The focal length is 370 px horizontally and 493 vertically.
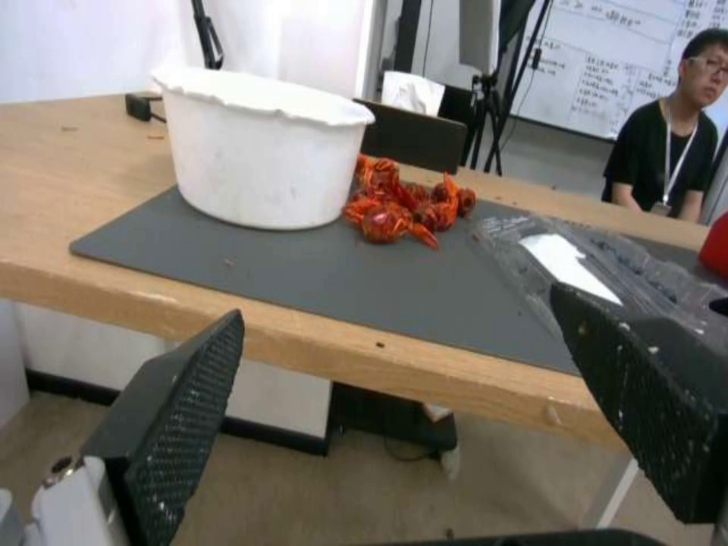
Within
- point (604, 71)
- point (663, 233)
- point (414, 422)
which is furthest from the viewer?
point (604, 71)

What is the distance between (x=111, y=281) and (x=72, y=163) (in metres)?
0.243

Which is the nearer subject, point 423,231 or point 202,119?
point 202,119

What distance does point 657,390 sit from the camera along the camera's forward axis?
0.075 m

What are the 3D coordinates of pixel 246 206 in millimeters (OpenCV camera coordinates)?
(-112, -49, 349)

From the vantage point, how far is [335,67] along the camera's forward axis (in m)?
0.790

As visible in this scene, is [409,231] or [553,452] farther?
[553,452]

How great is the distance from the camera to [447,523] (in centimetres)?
110.0

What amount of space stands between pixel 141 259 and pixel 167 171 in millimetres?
202

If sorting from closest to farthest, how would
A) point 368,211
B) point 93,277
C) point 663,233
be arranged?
point 93,277 → point 368,211 → point 663,233

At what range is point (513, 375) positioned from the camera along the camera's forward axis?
252 millimetres

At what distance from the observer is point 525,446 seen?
1400 mm

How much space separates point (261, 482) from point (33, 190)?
0.919 m

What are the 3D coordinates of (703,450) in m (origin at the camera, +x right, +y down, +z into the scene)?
(0.060, 0.023, 0.065)

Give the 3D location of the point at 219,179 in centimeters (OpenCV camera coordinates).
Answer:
(-13.4, -6.7, 34.1)

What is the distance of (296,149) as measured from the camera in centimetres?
33.0

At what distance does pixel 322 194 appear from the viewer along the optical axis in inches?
14.60

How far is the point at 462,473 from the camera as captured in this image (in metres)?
1.250

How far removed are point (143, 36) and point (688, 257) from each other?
3.569 feet

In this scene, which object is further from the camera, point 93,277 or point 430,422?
point 430,422

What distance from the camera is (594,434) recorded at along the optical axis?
24.4 centimetres

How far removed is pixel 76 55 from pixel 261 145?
31.69 inches

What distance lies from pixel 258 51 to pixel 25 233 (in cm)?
62.8
